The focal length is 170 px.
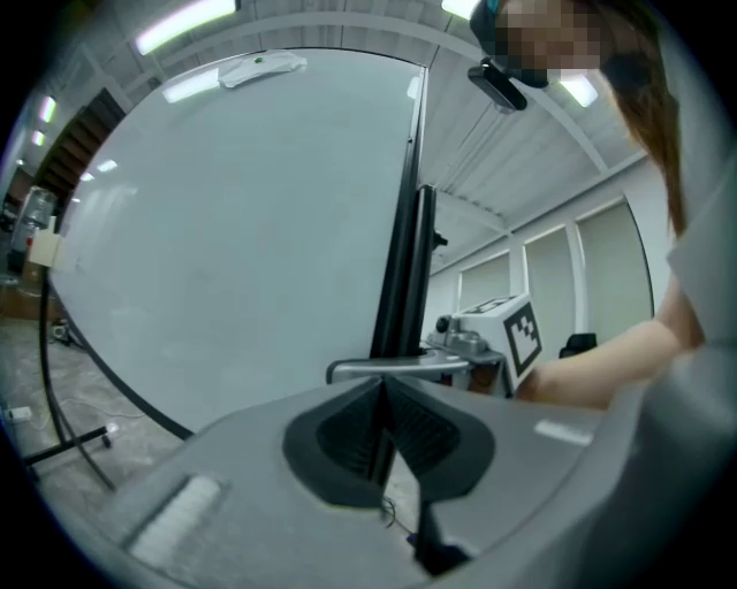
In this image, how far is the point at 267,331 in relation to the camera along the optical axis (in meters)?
0.120

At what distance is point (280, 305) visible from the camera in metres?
0.124

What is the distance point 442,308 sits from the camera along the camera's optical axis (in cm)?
376.4

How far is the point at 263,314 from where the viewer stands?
0.121 m

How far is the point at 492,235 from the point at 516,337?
3.127 m

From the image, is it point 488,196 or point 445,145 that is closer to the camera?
point 445,145

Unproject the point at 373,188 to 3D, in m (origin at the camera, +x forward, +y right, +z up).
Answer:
(0.155, 0.000, 0.102)

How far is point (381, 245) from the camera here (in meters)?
0.151

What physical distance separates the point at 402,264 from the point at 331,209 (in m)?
0.079

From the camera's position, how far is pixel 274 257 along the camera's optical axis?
12.7cm

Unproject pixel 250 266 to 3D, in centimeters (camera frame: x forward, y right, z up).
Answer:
(12.1, -9.9, 2.1)

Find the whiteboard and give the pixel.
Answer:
(219,229)

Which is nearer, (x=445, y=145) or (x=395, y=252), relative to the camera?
(x=395, y=252)

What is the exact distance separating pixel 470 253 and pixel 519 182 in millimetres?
1763

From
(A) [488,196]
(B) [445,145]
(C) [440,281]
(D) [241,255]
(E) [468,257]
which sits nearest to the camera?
(D) [241,255]

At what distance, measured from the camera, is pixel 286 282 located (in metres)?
0.127

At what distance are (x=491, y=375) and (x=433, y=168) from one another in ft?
7.383

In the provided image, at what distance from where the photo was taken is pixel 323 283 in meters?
0.134
